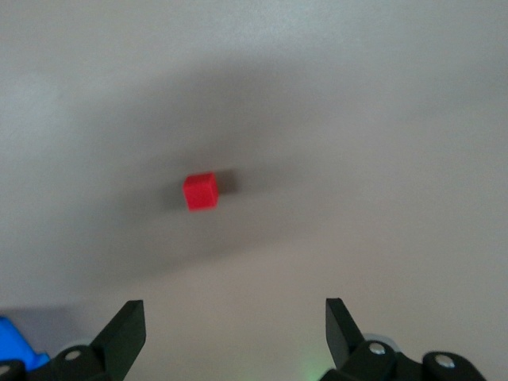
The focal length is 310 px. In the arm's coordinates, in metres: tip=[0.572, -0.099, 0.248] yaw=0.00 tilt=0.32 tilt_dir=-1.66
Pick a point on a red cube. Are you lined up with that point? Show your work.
Red cube: pixel (200, 186)
Going straight down, the gripper lands at: (250, 155)
Gap right in the image ≈ -0.062 m
Gap up in the image ≈ -0.030 m
Image right, in the arm's axes = (cos(yaw), sin(yaw)) = (cos(0.00), sin(0.00)) = (1.000, 0.000)
Image up, in the arm's axes = (-sin(yaw), cos(yaw)) = (0.000, 1.000)
Move = gap right × image right + gap up × image up = -0.062 × (1.000, 0.000) + (-0.030) × (0.000, 1.000) = (-0.062, -0.030) m
Goal = tip + move = (0.572, -0.099) + (-0.062, -0.030) = (0.510, -0.129) m
Length of the move = √((-0.062)² + (-0.030)²) = 0.069 m
Lined up (within 0.02 m)? 0.069 ≥ 0.02, so no
